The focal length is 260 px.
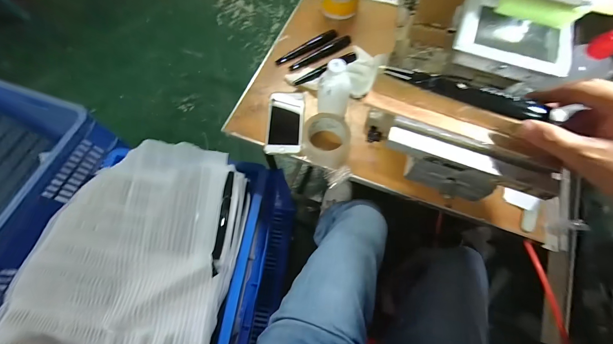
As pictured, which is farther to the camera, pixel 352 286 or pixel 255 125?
pixel 255 125

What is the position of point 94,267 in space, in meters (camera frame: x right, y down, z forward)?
(-0.351, 0.159, 0.437)

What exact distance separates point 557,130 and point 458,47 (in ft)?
0.475

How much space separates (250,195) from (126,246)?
10.25 inches

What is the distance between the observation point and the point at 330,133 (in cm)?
58.5

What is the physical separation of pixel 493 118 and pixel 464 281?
14.56 inches

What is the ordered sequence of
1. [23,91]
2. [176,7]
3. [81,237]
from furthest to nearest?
[176,7] > [23,91] > [81,237]

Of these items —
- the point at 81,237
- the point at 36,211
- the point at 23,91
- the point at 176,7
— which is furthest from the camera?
the point at 176,7

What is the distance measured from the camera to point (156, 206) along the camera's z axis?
437 millimetres

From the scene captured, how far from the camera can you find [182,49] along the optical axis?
5.288 ft

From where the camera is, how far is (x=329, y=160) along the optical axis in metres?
0.542

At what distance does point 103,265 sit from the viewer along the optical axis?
434 millimetres

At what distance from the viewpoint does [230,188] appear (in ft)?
1.827

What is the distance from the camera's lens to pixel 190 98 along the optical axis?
1434mm

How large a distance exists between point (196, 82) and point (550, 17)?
1490 mm

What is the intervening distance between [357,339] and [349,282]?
0.353 ft

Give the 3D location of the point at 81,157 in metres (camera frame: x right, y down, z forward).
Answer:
(-0.552, -0.034, 0.644)

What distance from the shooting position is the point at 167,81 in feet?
5.016

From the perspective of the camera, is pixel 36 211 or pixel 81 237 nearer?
pixel 81 237

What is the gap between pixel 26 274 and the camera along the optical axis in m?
0.458

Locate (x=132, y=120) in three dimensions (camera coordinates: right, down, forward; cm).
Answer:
(-96.1, -28.3, 145.8)

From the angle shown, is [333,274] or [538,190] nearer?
[538,190]

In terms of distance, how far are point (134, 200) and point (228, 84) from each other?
112.9cm
